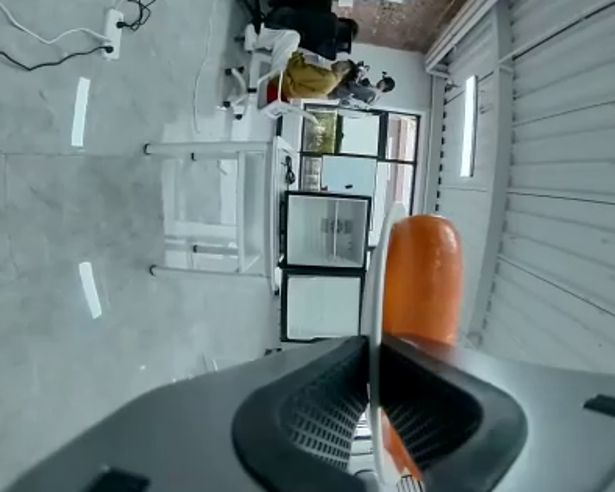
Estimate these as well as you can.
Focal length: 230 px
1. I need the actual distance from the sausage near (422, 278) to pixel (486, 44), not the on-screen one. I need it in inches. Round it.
Looks like 147 in.
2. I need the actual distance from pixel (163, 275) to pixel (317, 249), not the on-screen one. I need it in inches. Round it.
Looks like 38 in.
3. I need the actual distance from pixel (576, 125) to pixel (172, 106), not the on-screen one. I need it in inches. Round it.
Looks like 116 in.
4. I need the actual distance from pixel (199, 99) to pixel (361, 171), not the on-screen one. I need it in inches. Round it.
Looks like 98 in.
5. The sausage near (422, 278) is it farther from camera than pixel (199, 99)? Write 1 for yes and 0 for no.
0
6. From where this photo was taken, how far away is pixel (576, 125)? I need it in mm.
It's roughly 906 mm from the lens.
